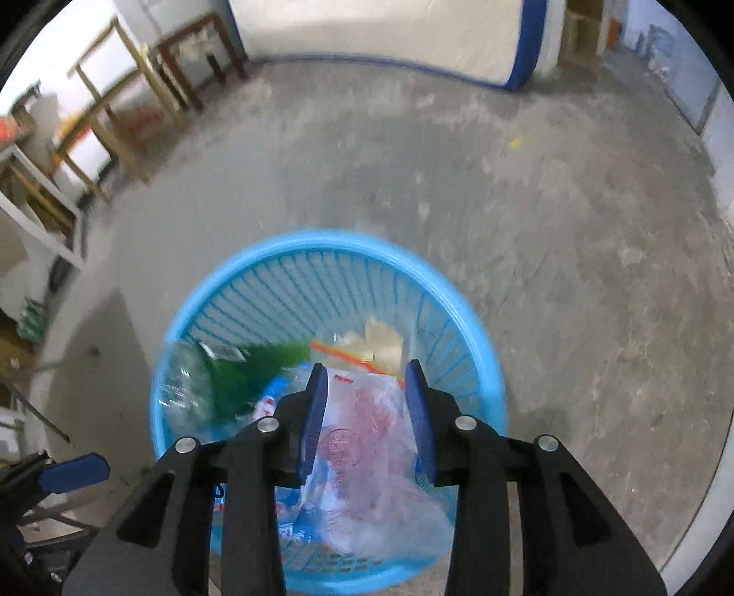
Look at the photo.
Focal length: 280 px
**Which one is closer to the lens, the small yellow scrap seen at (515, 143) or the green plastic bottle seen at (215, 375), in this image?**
green plastic bottle

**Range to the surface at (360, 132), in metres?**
0.555

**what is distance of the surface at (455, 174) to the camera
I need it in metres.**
0.458

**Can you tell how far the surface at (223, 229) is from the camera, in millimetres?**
522

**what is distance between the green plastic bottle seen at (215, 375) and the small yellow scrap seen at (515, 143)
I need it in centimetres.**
65.2

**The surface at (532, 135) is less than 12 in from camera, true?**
No

